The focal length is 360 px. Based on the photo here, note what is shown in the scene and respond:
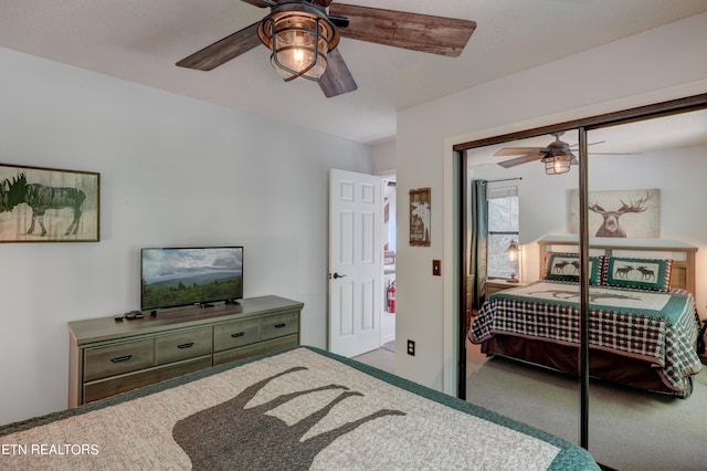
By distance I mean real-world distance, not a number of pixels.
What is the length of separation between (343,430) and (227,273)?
6.99 feet

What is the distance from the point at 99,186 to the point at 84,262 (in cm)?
53

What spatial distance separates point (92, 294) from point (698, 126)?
3.71m

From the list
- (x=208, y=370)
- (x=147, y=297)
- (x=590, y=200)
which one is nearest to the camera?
(x=208, y=370)

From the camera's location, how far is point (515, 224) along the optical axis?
2.49 metres

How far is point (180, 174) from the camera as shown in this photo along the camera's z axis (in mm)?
2852

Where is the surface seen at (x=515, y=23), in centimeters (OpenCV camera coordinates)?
(84, -110, 184)

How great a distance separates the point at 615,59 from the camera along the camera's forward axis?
6.55 feet

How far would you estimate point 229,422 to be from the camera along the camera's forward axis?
3.84 feet

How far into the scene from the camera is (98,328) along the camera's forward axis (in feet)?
7.30

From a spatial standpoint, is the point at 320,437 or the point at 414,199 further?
the point at 414,199

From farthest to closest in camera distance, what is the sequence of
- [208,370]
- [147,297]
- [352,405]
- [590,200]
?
1. [147,297]
2. [590,200]
3. [208,370]
4. [352,405]

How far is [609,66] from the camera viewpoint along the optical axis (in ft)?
6.62

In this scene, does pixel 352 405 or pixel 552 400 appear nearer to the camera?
pixel 352 405

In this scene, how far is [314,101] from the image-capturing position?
294 cm

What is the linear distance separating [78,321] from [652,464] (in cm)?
356

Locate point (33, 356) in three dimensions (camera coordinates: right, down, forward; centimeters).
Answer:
(-201, 76, 223)

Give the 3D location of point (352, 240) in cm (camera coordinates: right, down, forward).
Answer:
(-1, 6, 395)

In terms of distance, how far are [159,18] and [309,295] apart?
2.62 metres

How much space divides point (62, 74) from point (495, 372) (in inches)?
141

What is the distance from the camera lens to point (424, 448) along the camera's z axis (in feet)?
3.44

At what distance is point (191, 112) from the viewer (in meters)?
2.90

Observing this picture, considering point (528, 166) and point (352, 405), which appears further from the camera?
point (528, 166)
